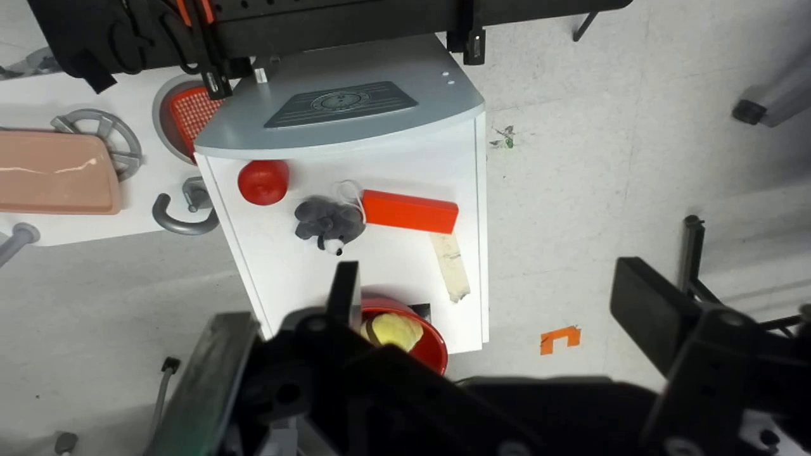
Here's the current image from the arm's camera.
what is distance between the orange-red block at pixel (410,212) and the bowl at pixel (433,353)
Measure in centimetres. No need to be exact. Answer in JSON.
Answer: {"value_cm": 16}
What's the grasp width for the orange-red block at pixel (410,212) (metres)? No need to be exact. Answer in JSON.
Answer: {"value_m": 0.03}
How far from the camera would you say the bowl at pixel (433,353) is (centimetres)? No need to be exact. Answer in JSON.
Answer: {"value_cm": 49}
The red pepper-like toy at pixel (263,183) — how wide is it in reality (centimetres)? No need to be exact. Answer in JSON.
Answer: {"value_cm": 4}
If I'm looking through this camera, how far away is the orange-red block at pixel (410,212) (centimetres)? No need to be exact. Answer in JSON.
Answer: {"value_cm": 43}
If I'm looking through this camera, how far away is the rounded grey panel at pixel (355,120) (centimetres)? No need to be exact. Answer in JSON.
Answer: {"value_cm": 40}
